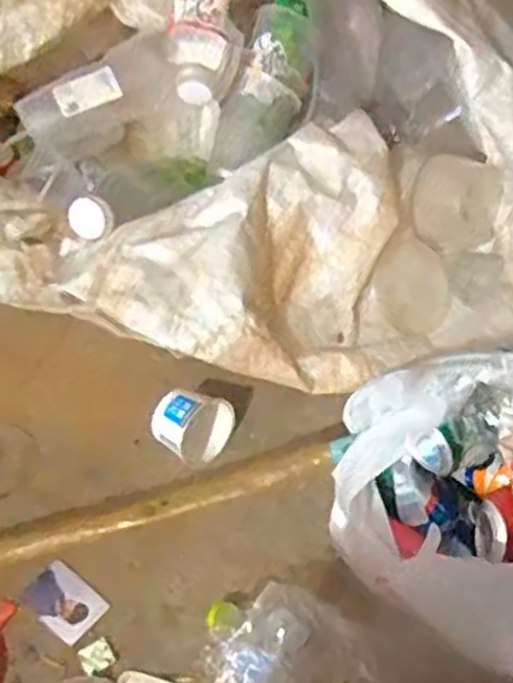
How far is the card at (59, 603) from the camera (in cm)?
77.9
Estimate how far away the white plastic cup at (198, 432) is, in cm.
85.6
